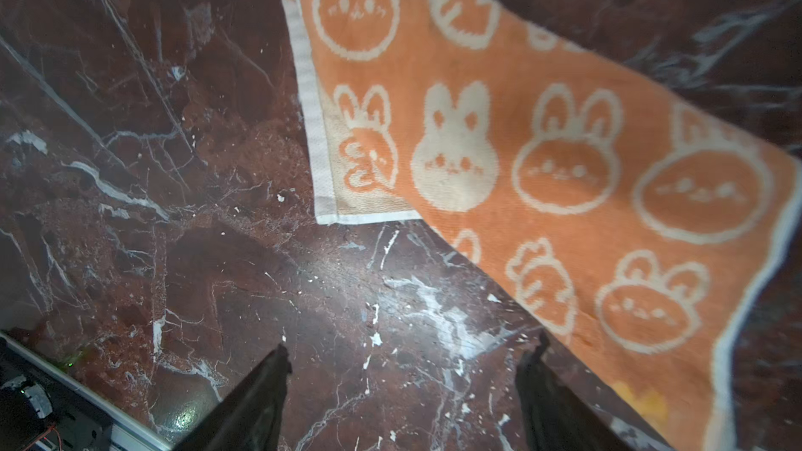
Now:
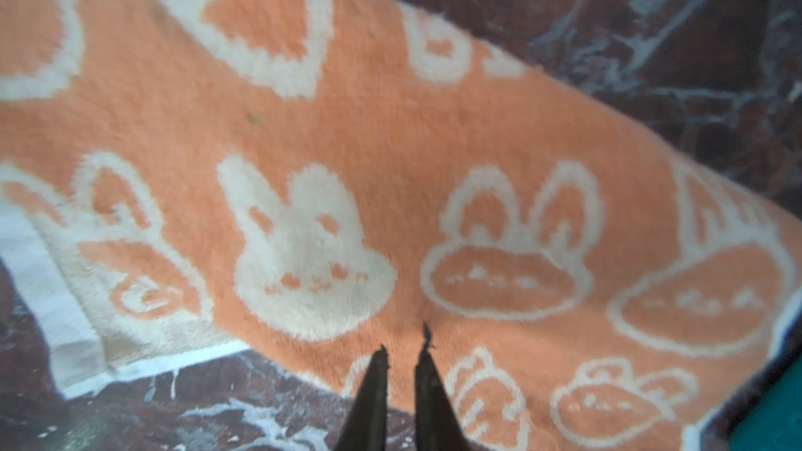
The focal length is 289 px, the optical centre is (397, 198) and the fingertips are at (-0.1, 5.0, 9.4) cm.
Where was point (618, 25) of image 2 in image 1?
[686, 49]
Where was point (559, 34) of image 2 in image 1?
[643, 56]
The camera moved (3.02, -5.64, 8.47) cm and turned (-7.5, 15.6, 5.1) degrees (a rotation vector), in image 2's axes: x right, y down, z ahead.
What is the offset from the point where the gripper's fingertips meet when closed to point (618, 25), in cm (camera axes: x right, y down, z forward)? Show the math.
In image 1: (686, 49)
Lens distortion: small
Corrected for the turn = (686, 49) rotated by (7.5, -15.6, -5.1) degrees = (561, 13)
Disparity in x = 561 - 618 = -57 px
Pixels from centre = 561 - 397 = 164 px
Depth = (focal length * move right - pixels from centre * move ahead) / disparity = (289 * 3.02 - 164 * 8.47) / (-57) = (872.78 - 1389.08) / (-57) = -516.3 / (-57) = 9.1 cm
Right of the camera ~ 7.0 cm
Down from the camera ~ -5.1 cm
From the fingertips = (right, down, depth) - fingertips = (7.0, -5.1, 9.1) - (-0.1, 5.0, 9.4) = (7.1, -10.1, -0.3) cm
If I closed now, would that point be between the fingertips? no
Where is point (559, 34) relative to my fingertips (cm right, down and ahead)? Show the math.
In image 1: (643, 56)
Lens distortion: small
Corrected for the turn = (643, 56) rotated by (7.5, -15.6, -5.1) degrees = (530, 18)
Disparity in x = 530 - 559 = -29 px
Pixels from centre = 530 - 397 = 133 px
Depth = (focal length * move right - pixels from centre * move ahead) / disparity = (289 * 3.02 - 133 * 8.47) / (-29) = (872.78 - 1126.51) / (-29) = -253.73 / (-29) = 8.7 cm
Right of the camera ~ 4.9 cm
Down from the camera ~ -4.6 cm
From the fingertips = (right, down, depth) - fingertips = (4.9, -4.6, 8.7) - (-0.1, 5.0, 9.4) = (5.0, -9.6, -0.7) cm
If I closed now, would that point be between the fingertips? no
